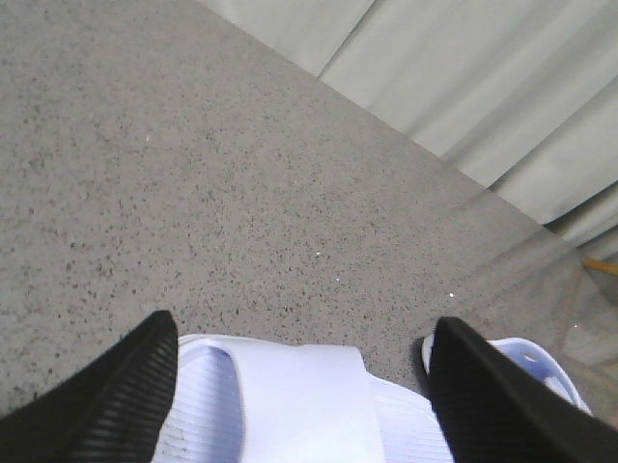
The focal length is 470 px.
Can you confirm the slipper at pixel (256, 400) lies to the right of the end effector? No
How far forward, along the gripper's axis, is the slipper at pixel (256, 400) from the tips of the jaws? A rough figure will do. 0.08m
